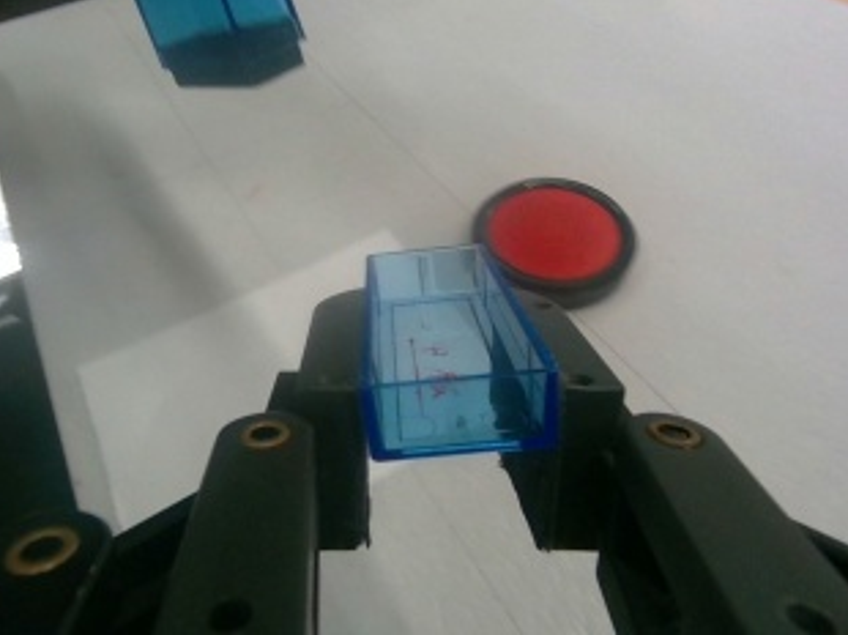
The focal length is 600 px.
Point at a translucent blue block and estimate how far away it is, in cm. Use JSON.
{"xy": [458, 395], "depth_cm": 7.5}
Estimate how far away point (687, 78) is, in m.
0.34
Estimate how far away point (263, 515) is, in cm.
5.8
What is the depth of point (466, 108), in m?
0.34
